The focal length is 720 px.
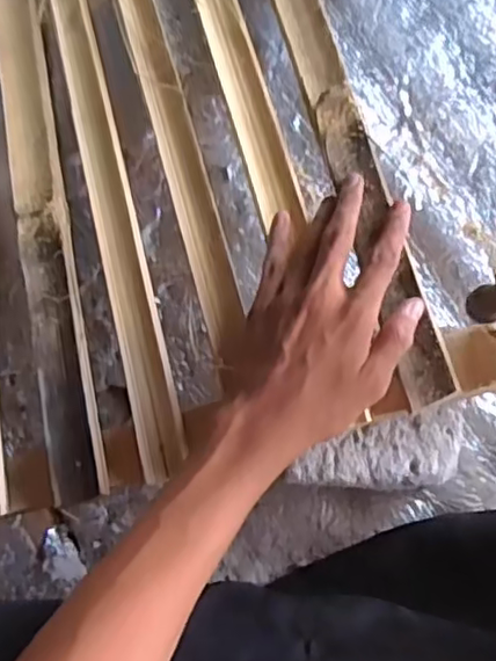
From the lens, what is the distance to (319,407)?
455 mm

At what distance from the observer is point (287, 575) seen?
0.570 m

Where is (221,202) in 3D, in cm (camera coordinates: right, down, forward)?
(-2.3, -10.8, 62.0)

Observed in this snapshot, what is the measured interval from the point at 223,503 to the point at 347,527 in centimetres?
18.6

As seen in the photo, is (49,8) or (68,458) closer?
(68,458)

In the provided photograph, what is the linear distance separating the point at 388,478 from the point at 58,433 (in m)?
0.245

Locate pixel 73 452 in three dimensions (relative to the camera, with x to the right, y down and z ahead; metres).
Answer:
(-0.130, 0.091, 0.522)

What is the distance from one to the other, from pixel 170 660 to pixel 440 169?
1.423 ft

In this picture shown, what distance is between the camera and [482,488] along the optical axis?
1.858ft

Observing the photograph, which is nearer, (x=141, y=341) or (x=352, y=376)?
(x=352, y=376)

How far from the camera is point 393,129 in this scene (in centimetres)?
61.9

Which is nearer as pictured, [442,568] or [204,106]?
[442,568]

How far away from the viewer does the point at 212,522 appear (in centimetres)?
41.6

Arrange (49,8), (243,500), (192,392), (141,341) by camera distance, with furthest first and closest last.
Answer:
(49,8)
(192,392)
(141,341)
(243,500)

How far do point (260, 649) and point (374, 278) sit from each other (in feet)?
0.819

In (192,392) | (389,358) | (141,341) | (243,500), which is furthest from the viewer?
(192,392)

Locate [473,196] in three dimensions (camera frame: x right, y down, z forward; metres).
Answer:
(0.183, -0.108, 0.605)

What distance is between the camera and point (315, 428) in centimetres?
45.2

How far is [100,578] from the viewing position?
390mm

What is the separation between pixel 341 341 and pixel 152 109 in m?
0.274

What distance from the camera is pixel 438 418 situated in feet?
1.652

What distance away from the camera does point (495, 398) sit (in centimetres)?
58.2

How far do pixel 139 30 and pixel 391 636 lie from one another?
523mm
